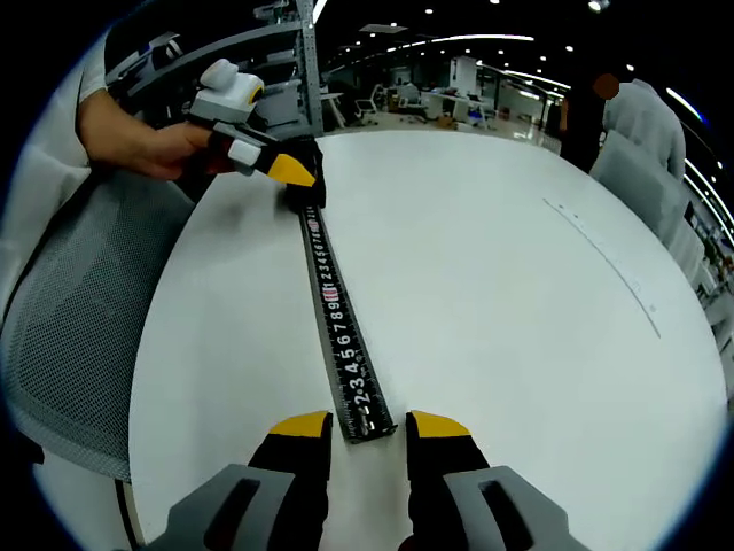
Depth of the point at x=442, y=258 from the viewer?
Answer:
20.1 centimeters
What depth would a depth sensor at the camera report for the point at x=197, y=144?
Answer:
16.4 centimeters
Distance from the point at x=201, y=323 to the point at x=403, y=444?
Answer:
17.7 centimeters
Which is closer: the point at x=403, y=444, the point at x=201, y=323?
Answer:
the point at x=403, y=444
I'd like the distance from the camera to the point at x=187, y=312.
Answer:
17.3 centimeters
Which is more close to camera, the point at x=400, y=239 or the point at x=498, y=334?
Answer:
the point at x=498, y=334
